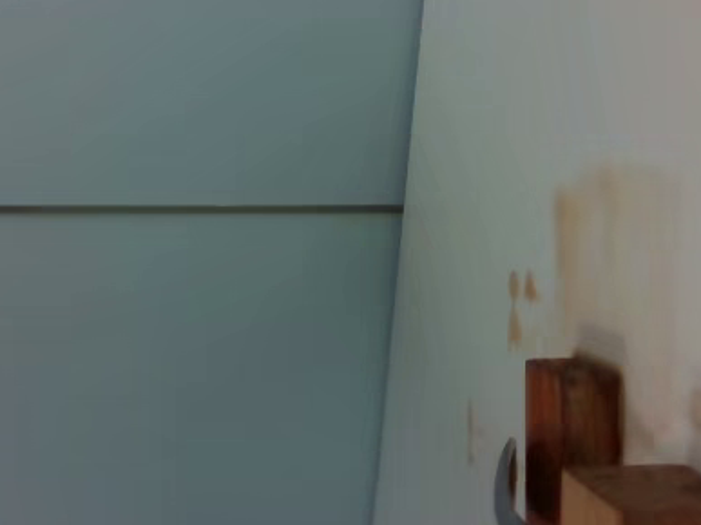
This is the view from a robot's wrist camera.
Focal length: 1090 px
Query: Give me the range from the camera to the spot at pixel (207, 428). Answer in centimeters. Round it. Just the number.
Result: 54
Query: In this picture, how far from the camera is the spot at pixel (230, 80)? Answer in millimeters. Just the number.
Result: 478
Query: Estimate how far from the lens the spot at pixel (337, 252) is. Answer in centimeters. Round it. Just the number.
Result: 52
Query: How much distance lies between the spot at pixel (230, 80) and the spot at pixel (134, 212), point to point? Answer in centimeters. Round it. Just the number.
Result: 7
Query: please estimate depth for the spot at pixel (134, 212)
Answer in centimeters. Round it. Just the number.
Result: 49
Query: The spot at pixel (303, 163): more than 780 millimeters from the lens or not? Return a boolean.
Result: False
